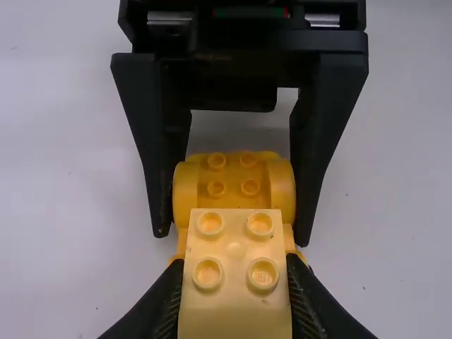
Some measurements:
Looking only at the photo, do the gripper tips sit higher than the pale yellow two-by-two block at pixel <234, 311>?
Yes.
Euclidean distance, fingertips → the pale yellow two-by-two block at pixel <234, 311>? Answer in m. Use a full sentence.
Measured at the fingertips, my distance to the pale yellow two-by-two block at pixel <234, 311> is 0.018 m.
